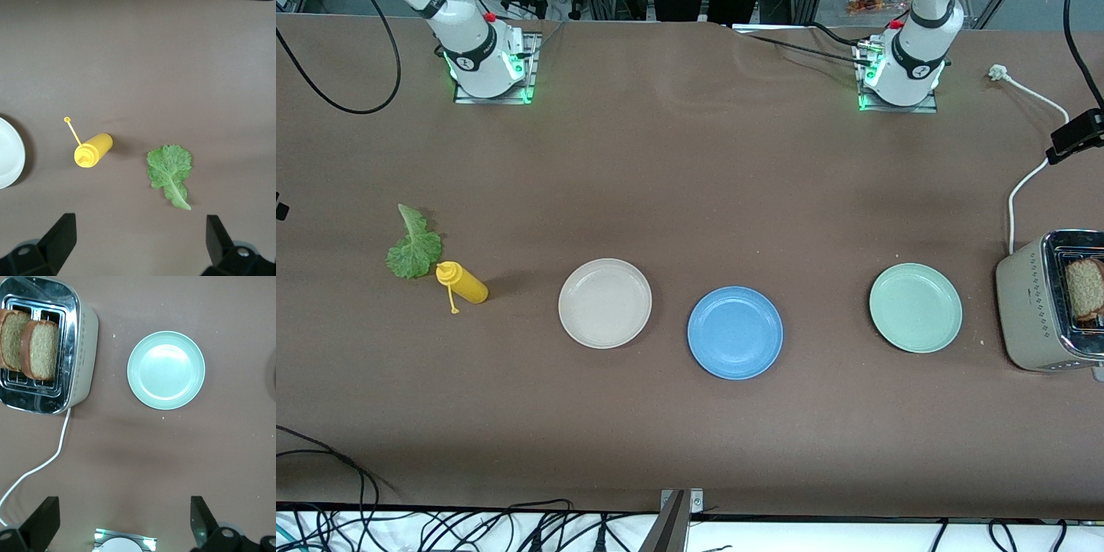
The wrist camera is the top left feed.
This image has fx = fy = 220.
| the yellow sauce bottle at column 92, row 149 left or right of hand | Left. |
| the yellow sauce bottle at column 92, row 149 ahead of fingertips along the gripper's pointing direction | 259 millimetres. |
